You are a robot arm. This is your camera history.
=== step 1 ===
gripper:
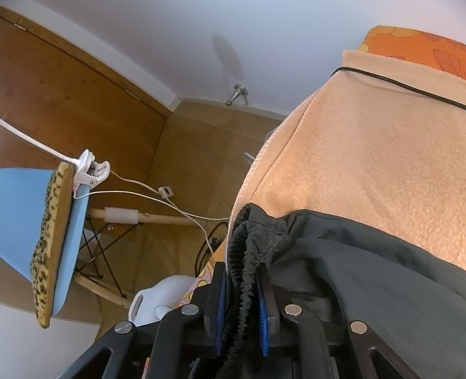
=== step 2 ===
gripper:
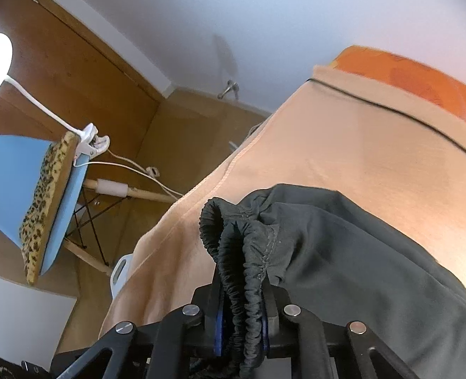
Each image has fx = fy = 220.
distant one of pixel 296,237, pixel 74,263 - Pixel 74,263.
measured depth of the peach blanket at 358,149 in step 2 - 184 mm.
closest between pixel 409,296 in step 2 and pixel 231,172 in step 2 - Pixel 409,296 in step 2.
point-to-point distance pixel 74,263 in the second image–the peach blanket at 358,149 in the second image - 1469 mm.
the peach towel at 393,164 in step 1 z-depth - 119 mm.
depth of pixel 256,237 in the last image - 90 mm.
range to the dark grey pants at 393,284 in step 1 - 91 mm.
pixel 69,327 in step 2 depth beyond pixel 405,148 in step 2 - 757 mm.
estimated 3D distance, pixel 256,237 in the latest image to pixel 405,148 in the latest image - 182 mm.
